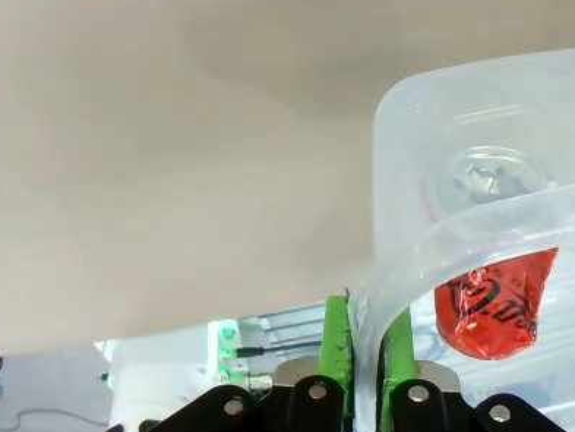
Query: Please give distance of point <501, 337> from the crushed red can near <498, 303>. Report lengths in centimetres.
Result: 1.7 centimetres
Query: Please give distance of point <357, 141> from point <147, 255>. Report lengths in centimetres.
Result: 18.8 centimetres
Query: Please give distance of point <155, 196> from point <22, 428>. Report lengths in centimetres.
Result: 265.7 centimetres
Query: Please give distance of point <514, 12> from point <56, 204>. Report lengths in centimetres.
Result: 34.5 centimetres
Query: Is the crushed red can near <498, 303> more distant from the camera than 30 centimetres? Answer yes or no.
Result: no
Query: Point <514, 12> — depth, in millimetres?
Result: 285 millimetres
